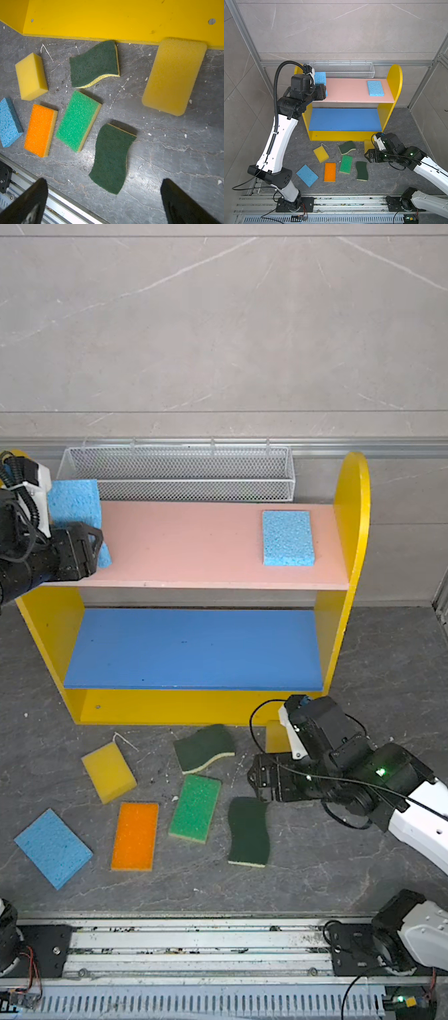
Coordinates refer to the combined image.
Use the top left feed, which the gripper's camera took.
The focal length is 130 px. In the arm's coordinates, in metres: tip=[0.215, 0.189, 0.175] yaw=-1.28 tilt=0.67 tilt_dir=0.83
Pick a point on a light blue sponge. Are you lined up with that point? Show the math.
Light blue sponge: pixel (7, 122)
Spot straight below the gripper: (135, 146)
Error right in the image ≈ -0.366 m
Error up in the image ≈ 0.046 m
Image right, in the arm's axes = (cos(yaw), sin(yaw)) = (cos(-1.28), sin(-1.28)) = (0.287, -0.958)
Image up, in the arm's axes = (-sin(yaw), cos(yaw)) = (0.958, 0.287)
Move = error right * image right + error up * image up = -0.366 * (0.287, -0.958) + 0.046 * (0.958, 0.287) = (-0.061, 0.364) m
Goal = tip + move = (0.215, 0.189) + (-0.061, 0.364) = (0.154, 0.553) m
Distance to move = sqrt((-0.061)^2 + 0.364^2) = 0.369 m
Lined up (within 0.02 m)? 0.369 >= 0.02, so no
